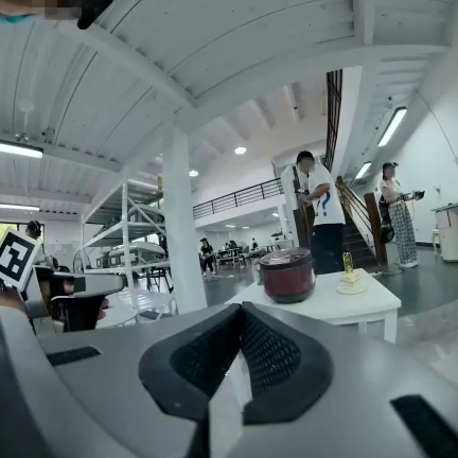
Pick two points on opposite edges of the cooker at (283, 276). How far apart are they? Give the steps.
True size ≈ 24.0 cm
Opposite edges: (261, 279), (313, 273)
Size in the image = √((313 - 261)² + (279 - 273)²) = 52 px
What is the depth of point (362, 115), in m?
1.85
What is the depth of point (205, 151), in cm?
772.2
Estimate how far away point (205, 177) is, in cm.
869.4
